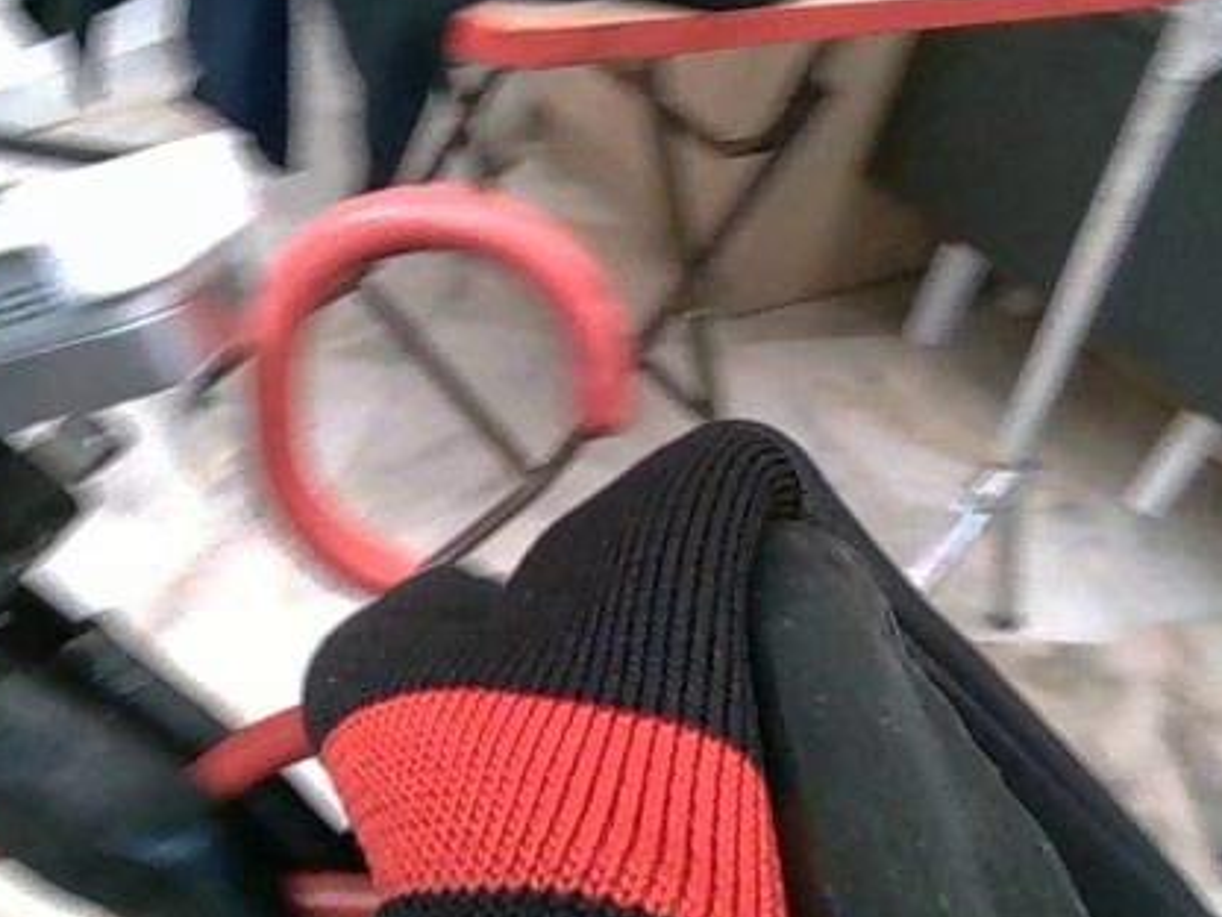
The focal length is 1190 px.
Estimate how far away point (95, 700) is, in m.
0.19
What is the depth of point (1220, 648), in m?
1.34
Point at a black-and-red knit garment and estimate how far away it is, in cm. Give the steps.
Pixel: (536, 739)
Opposite edges: (359, 831), (770, 822)
Size in pixels = √((770 − 359)² + (831 − 822)²) = 411 px
True size ≈ 2.3 cm
Depth = focal length × true size / size in pixels = 1190 × 2.3 / 411 = 6.7 cm
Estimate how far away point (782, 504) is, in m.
0.09
